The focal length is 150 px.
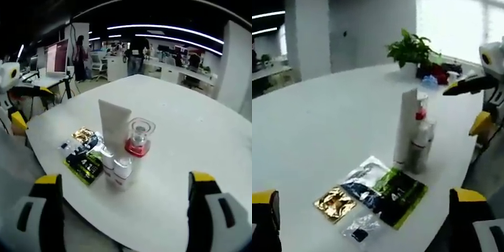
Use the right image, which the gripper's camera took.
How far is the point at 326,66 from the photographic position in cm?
266.3

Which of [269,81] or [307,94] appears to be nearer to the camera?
[307,94]

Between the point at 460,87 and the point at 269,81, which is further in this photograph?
the point at 269,81

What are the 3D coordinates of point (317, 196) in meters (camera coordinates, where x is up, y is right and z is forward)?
(-0.143, -0.120, 0.262)

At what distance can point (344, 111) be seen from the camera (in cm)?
58.7

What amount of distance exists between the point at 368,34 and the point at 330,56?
1.132 metres

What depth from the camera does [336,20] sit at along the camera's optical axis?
8.463 feet

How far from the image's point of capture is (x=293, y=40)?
2.015 meters

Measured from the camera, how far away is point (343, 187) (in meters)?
0.286

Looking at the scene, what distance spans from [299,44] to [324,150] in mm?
2467

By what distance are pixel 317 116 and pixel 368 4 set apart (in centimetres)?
269.6

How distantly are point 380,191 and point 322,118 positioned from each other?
14.44 inches

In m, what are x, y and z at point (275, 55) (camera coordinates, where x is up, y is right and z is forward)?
(2.347, -3.271, 3.662)

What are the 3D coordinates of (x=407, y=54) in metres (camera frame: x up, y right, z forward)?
(0.480, 0.209, 0.935)

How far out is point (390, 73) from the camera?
1.223 m

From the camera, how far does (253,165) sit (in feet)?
0.976

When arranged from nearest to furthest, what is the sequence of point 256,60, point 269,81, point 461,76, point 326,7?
point 461,76
point 326,7
point 269,81
point 256,60

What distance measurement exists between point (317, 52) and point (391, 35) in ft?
4.459

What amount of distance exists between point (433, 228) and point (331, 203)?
0.198 metres

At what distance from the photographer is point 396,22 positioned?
2052 mm

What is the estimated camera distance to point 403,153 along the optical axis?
29.9cm

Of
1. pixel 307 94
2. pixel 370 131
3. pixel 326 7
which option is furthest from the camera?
pixel 326 7

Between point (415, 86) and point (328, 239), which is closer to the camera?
point (328, 239)
